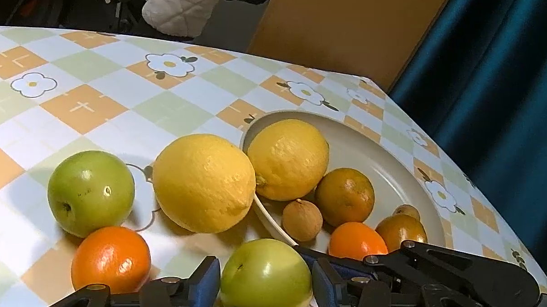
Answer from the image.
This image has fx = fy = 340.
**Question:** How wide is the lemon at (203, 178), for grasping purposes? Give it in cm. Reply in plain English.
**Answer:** A gripper closing on the lemon at (203, 178) needs an opening of about 5.6 cm.

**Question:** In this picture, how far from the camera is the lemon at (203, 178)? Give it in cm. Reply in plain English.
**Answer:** The lemon at (203, 178) is at a depth of 16.8 cm.

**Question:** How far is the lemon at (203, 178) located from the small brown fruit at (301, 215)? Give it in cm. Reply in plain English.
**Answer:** Between the lemon at (203, 178) and the small brown fruit at (301, 215), the distance is 7.3 cm.

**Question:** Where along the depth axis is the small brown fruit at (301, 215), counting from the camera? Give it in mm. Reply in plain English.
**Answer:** The small brown fruit at (301, 215) lies at roughly 213 mm from the camera.

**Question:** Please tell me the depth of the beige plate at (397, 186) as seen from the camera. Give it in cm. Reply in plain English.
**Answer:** The beige plate at (397, 186) is at a depth of 31.7 cm.

